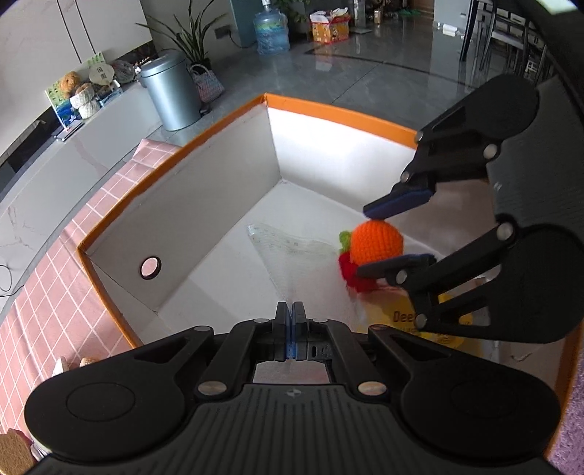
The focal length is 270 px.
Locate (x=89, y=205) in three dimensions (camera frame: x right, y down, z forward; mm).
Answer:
(-313, -58, 330)

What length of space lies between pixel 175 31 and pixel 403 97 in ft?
4.759

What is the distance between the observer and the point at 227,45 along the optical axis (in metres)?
1.644

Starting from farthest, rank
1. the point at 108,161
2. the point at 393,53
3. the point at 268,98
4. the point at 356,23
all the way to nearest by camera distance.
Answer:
the point at 356,23
the point at 393,53
the point at 108,161
the point at 268,98

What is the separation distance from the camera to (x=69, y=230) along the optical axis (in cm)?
30.7

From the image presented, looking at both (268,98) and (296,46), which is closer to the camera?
(268,98)

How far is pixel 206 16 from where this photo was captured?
4.454ft

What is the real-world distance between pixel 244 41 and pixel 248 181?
218.1 centimetres

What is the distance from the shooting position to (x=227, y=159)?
22.8cm

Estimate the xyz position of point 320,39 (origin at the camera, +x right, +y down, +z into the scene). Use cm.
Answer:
(23.3, -178.3, 188.7)

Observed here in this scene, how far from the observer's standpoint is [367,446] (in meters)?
0.042

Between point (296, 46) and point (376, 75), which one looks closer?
point (376, 75)

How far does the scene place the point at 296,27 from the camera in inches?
72.48

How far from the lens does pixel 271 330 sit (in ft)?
0.323

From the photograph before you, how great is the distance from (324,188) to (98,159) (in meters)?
1.317

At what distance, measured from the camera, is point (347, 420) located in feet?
0.159

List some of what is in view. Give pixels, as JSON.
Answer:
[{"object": "clear plastic bag", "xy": [288, 252]}]

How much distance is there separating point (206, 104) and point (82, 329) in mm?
1451
